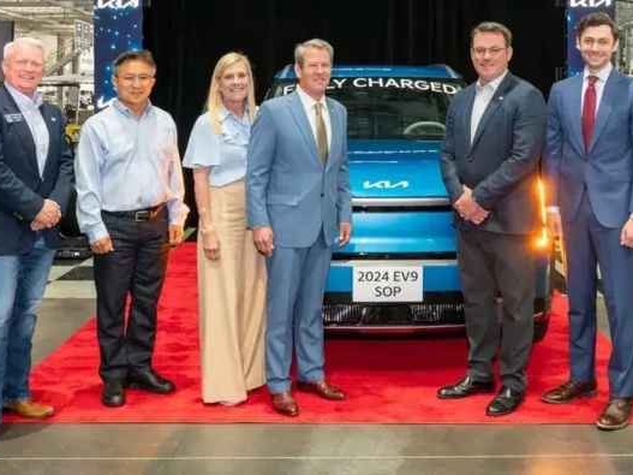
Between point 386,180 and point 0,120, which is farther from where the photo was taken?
point 386,180

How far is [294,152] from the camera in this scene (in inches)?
160

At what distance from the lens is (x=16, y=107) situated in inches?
153

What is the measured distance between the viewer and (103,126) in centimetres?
416

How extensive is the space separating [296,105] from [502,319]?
1.24 m

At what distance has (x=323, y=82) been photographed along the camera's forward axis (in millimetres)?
4108

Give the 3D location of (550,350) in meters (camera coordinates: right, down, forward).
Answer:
(1.21, 0.58, 5.15)

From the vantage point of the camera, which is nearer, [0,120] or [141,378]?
[0,120]

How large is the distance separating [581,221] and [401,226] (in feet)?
2.61

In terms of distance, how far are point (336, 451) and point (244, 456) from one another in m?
0.33

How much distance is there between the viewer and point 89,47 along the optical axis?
18962 millimetres

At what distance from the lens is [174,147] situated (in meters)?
4.38

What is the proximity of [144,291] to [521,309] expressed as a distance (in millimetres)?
1604

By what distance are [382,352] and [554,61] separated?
5688 mm

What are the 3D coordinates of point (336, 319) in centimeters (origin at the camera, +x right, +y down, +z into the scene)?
(9, 35, 439)

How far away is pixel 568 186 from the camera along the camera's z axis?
4.01 meters

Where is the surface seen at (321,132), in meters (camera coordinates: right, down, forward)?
(0.02, -0.43, 4.14)

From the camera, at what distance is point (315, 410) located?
13.8ft

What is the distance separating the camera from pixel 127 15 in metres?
8.93

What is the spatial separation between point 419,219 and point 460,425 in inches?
36.7
